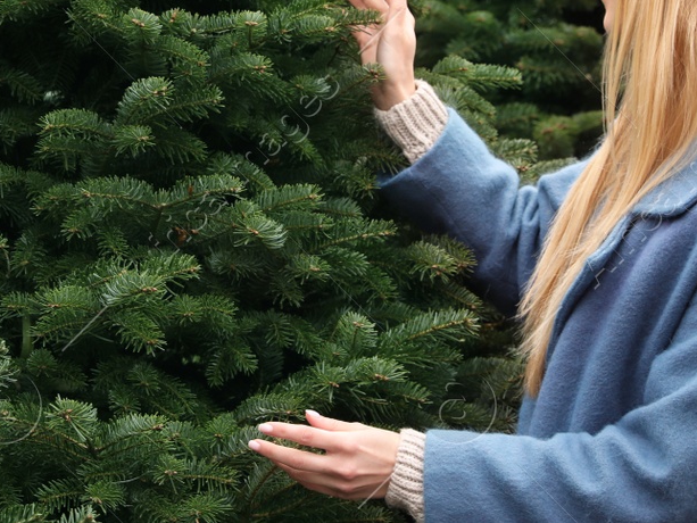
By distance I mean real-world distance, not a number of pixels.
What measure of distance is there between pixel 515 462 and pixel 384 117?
2.54 feet

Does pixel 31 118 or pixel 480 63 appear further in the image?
pixel 480 63

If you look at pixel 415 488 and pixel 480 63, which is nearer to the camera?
pixel 415 488

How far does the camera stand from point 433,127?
255 centimetres

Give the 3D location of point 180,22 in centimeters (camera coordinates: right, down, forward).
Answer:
(-27, -39, 229)

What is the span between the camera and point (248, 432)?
7.29 ft

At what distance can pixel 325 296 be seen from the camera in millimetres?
2480

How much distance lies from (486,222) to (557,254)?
0.25 meters

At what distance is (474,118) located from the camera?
287cm

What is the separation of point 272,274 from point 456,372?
0.42 metres

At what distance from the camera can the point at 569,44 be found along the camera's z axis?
337cm

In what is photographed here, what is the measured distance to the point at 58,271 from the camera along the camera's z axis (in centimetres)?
228

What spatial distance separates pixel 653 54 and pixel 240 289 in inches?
30.2

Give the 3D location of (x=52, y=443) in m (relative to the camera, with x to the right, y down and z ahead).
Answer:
(-0.45, 0.28, 2.16)

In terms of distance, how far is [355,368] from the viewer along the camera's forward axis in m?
2.26

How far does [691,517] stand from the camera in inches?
78.4

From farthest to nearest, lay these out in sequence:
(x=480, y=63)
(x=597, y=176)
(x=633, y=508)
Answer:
(x=480, y=63) → (x=597, y=176) → (x=633, y=508)

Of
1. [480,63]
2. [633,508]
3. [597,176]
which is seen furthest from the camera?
[480,63]

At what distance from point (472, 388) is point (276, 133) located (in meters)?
0.64

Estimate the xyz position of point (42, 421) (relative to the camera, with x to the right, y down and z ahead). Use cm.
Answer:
(-47, 24, 215)

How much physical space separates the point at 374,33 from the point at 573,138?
100cm

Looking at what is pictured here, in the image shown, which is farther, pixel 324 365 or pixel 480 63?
pixel 480 63

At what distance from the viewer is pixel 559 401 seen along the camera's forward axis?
2.19 m
